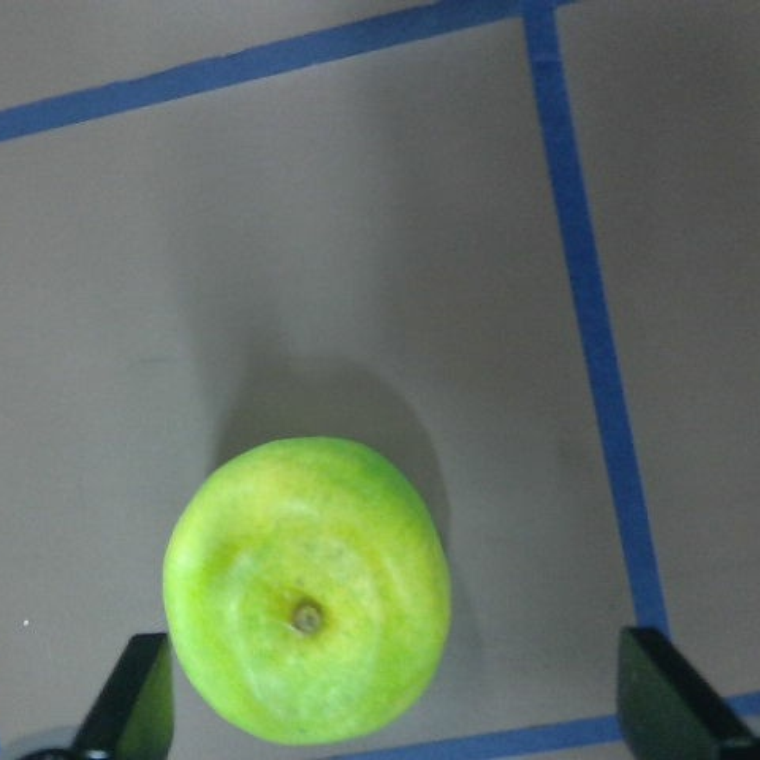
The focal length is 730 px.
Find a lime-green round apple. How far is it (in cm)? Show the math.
Pixel: (306, 573)
Edges: (163, 590), (448, 590)
Apparent size = 448 - 163 = 285 px
Physical size ≈ 7.8 cm
Depth = focal length × physical size / apparent size = 730 × 7.8 / 285 = 20.0 cm
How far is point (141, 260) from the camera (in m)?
0.219
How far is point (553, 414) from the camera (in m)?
0.217
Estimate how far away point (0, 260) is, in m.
0.221
